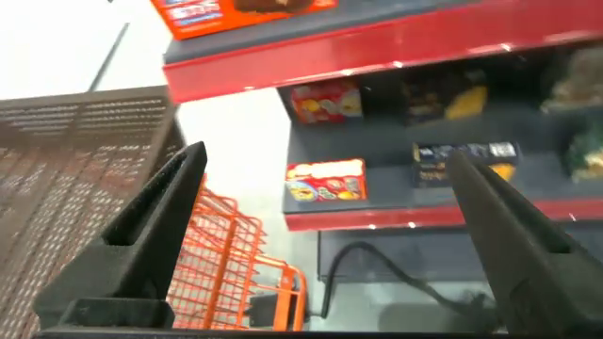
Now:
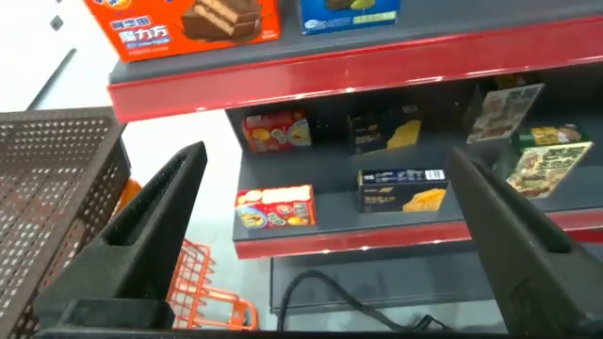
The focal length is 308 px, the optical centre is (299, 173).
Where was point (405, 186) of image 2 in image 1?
hidden
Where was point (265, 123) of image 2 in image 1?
[314, 95]
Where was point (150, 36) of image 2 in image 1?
[201, 11]
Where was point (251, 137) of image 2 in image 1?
[300, 109]
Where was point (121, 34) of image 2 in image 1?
[173, 11]
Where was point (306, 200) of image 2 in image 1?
[358, 175]
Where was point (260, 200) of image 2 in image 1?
[310, 174]
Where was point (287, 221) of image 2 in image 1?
[338, 196]
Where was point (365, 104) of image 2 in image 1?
[423, 69]
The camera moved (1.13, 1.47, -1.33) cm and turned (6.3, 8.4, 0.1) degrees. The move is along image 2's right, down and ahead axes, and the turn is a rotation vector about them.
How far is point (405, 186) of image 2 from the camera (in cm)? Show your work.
In image 1: hidden, so can't triangulate
Depth by eye: about 57.4 cm
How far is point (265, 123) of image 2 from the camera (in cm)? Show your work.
In image 1: (314, 95)
Lens distortion: small
Without the rotation = (314, 95) rotated by (-6.3, -8.4, -0.1) degrees = (269, 130)
Disparity in y = 130 - 123 = 7 px, too small to triangulate
Depth by eye: about 71.3 cm
